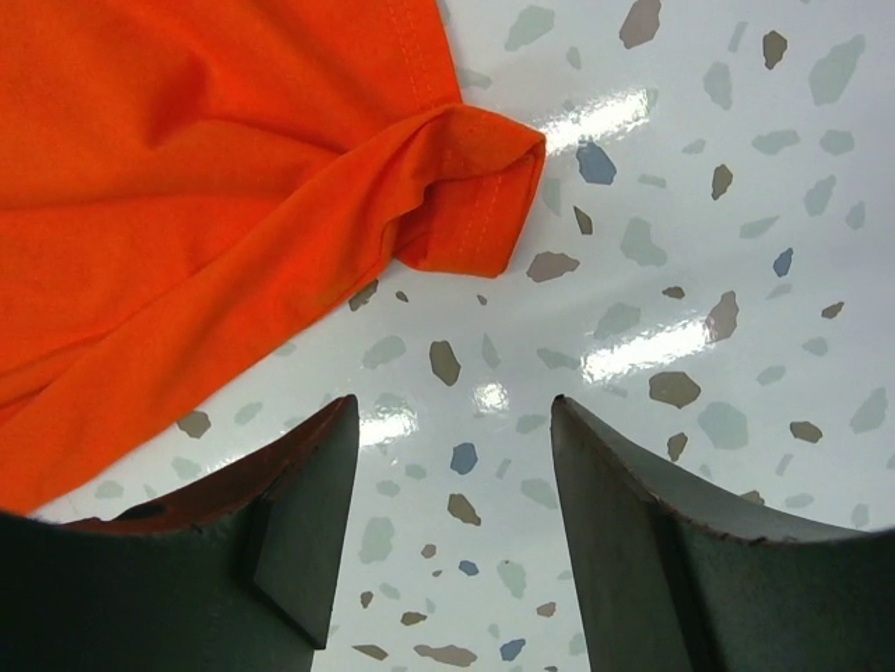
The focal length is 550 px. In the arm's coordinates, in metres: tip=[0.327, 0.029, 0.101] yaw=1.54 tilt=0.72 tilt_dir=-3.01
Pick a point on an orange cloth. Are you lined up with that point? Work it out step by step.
Orange cloth: pixel (218, 167)
Spot straight below the gripper: (485, 350)
Error right in the image ≈ -0.107 m
Error up in the image ≈ 0.077 m
Image right, in the arm's axes = (cos(yaw), sin(yaw)) = (cos(1.54), sin(1.54)) = (0.031, 1.000)
Image up, in the arm's axes = (-sin(yaw), cos(yaw)) = (-1.000, 0.031)
Move = error right × image right + error up × image up = -0.107 × (0.031, 1.000) + 0.077 × (-1.000, 0.031) = (-0.080, -0.105) m
Target = tip + move = (0.327, 0.029) + (-0.080, -0.105) = (0.247, -0.076) m
Distance to move = √((-0.080)² + (-0.105)²) = 0.132 m
Lined up (within 0.02 m)? 0.132 ≥ 0.02, so no
